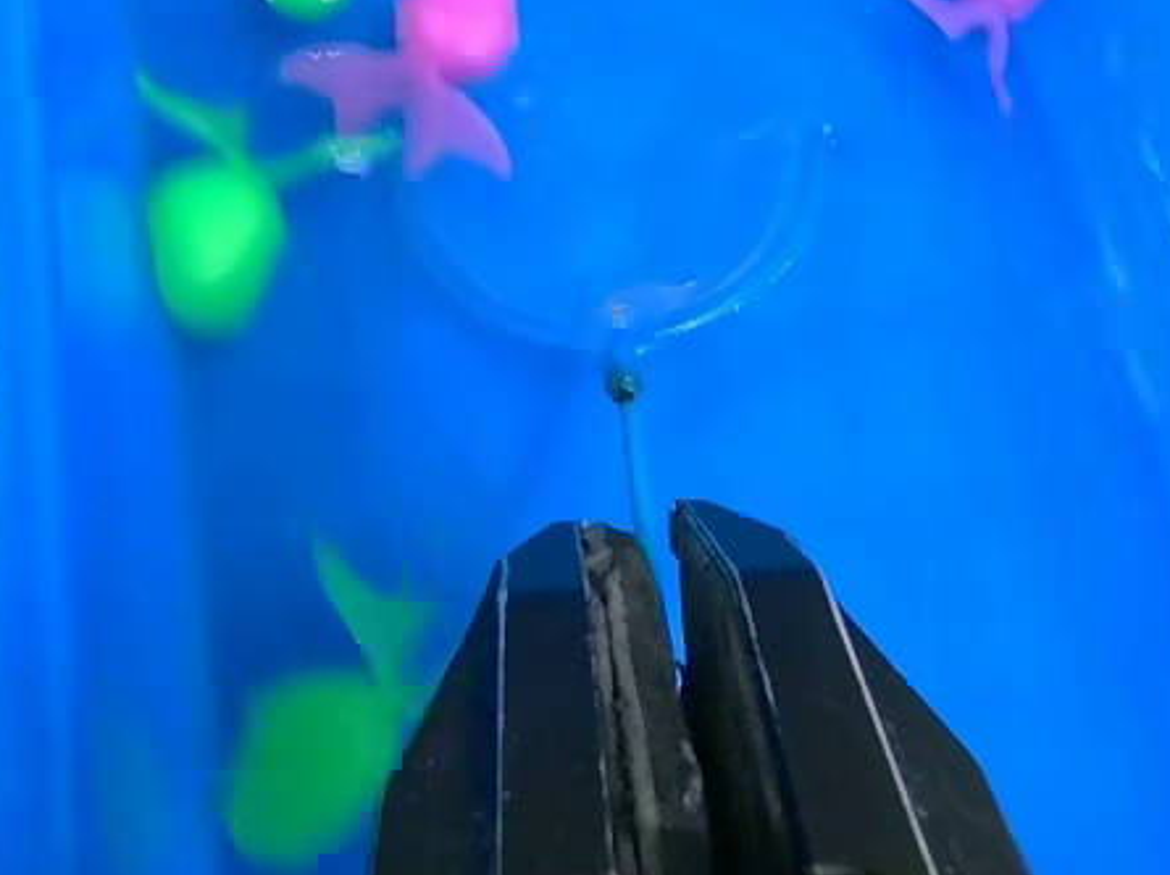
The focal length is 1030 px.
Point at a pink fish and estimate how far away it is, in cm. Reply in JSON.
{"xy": [456, 14], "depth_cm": 15.6}
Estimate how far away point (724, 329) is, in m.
0.162
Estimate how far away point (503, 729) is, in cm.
6.3
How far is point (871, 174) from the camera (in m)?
0.176
